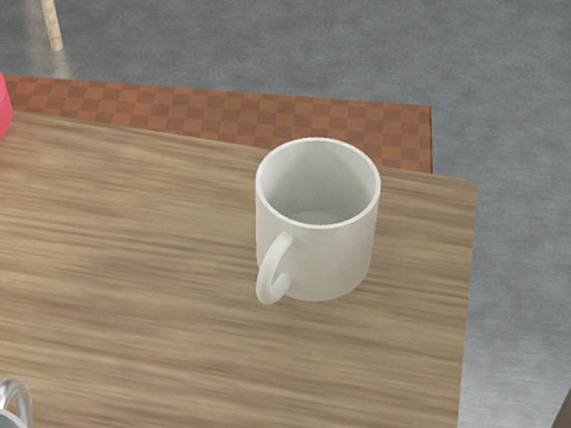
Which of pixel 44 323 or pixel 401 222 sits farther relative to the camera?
pixel 401 222

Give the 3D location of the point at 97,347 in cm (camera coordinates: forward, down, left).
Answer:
(62.4, 9.2, 12.9)

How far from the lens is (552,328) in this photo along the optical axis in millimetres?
1716

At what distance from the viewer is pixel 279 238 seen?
59.8 cm

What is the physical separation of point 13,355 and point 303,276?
0.205 metres

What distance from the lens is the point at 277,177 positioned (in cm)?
65.9

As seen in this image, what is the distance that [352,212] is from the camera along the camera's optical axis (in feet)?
2.246

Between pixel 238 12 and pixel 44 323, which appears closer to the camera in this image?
pixel 44 323

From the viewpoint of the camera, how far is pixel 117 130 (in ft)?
2.511

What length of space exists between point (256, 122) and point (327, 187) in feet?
0.415

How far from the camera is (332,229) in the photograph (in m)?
0.594

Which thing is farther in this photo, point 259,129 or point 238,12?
point 238,12

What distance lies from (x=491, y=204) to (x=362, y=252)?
52.88 inches

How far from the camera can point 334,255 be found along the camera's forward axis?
615 millimetres

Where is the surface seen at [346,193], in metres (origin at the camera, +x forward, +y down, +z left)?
(0.676, -0.015, -0.046)

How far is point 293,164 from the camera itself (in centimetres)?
66.0

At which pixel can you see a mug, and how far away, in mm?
(317, 198), 692 mm

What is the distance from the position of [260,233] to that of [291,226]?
0.151ft
